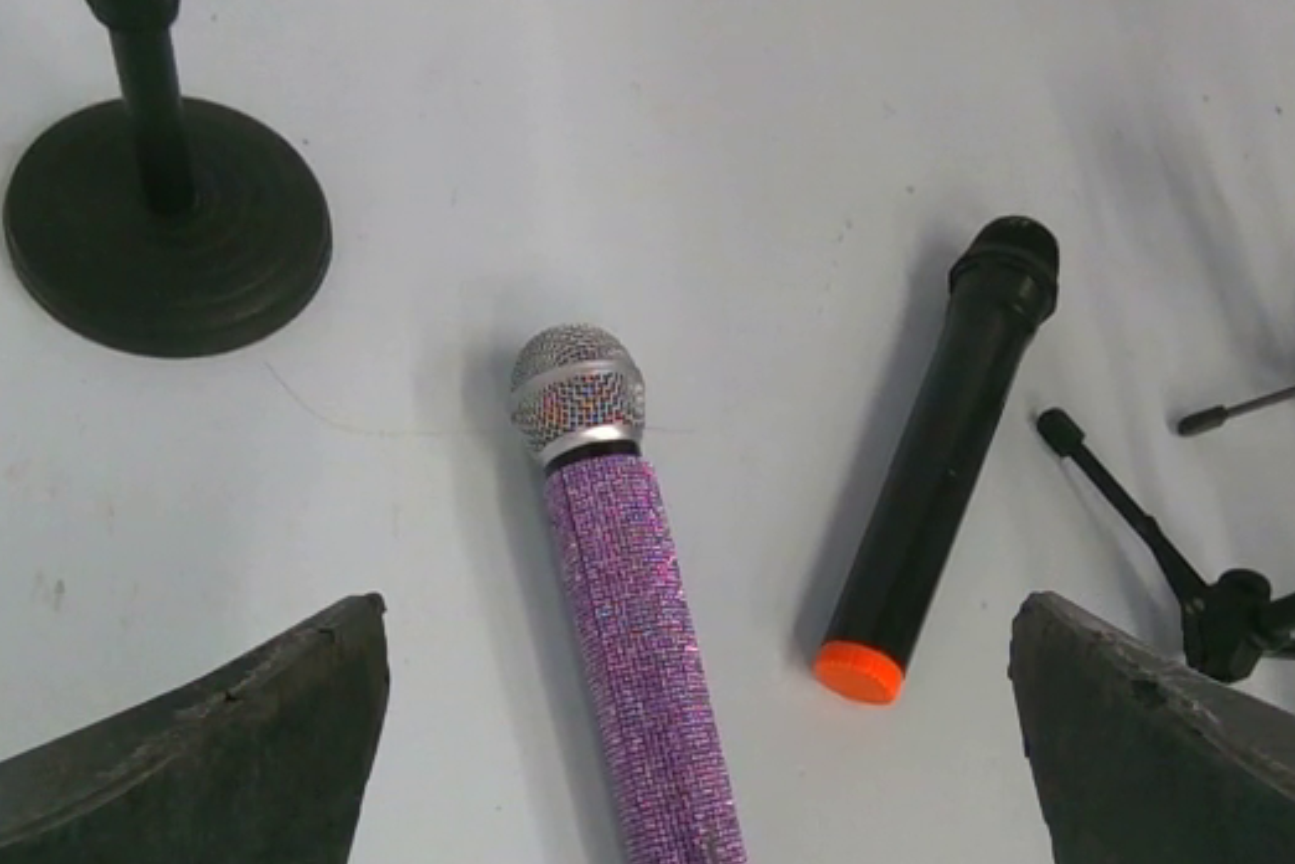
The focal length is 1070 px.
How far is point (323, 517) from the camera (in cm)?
37.4
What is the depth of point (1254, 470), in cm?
53.5
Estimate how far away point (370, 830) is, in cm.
33.8
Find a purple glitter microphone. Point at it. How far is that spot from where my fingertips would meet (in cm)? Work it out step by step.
Where the fingertips would meet: at (698, 620), depth: about 14.9 cm
Purple glitter microphone: at (574, 371), depth: about 37.7 cm
Forward = object depth - fingertip depth = 37.7 - 14.9 = 22.8 cm
Right of the fingertips: about -4.6 cm
Down from the fingertips: about -5.8 cm
Straight-line distance = sqrt(forward^2 + right^2 + down^2) = sqrt(22.8^2 + (-4.6)^2 + (-5.8)^2) = 24.0 cm
